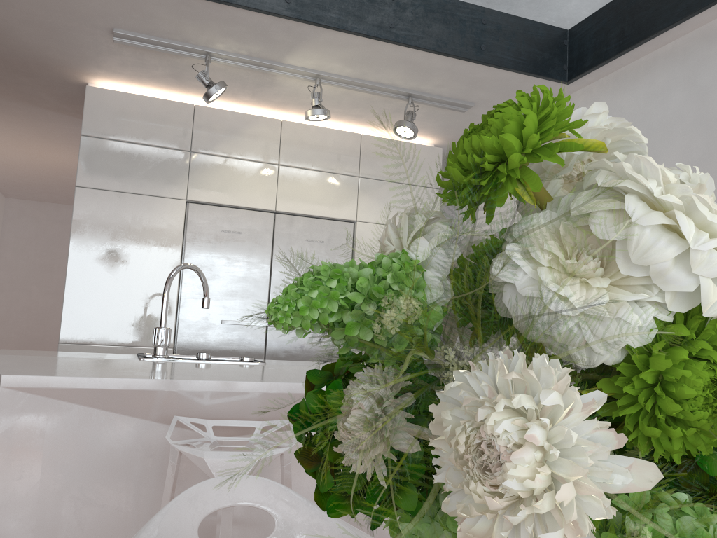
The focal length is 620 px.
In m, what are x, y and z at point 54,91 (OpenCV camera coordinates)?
(-1.97, -1.15, 4.01)

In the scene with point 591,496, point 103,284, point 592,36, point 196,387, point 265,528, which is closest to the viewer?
point 591,496

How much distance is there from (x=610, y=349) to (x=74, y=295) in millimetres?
3749

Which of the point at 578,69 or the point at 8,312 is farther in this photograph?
the point at 8,312

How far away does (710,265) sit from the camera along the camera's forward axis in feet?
0.88

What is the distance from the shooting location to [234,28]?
3.05 meters

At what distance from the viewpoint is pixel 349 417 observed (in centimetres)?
31

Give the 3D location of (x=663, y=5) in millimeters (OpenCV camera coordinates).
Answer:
(1393, -1201, 2837)

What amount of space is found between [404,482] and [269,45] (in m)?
3.16

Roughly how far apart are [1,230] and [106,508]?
22.4 feet

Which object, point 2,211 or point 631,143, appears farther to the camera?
point 2,211

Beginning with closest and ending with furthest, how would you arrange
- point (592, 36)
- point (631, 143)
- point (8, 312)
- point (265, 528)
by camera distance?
point (631, 143) → point (265, 528) → point (592, 36) → point (8, 312)

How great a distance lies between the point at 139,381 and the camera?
1.88 m

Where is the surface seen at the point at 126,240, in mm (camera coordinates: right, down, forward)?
(-1389, -170, 3716)

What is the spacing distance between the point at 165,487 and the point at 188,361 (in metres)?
0.72

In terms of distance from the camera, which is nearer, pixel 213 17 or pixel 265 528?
pixel 265 528

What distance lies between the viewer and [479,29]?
129 inches

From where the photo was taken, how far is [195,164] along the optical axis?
12.8 feet

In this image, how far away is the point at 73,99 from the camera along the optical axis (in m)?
4.13

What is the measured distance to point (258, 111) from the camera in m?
4.18

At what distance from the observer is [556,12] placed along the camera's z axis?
331 centimetres

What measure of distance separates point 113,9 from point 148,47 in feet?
1.03

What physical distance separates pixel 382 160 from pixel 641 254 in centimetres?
415
